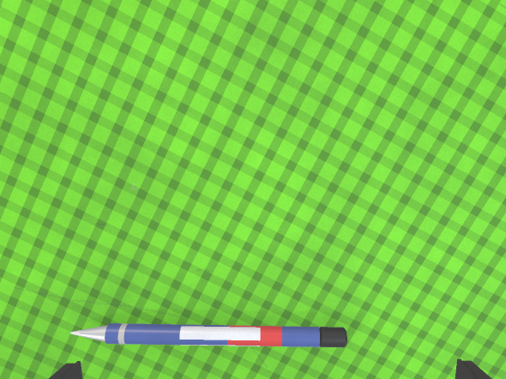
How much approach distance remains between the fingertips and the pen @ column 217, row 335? 6.8 cm
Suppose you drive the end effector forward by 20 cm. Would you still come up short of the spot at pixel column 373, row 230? No
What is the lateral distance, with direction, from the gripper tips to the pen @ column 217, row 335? Left by 2.5 cm
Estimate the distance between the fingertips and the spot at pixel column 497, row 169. 14.2 cm
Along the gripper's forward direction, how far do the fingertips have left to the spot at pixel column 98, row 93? 7.9 cm
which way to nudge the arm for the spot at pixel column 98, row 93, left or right Left
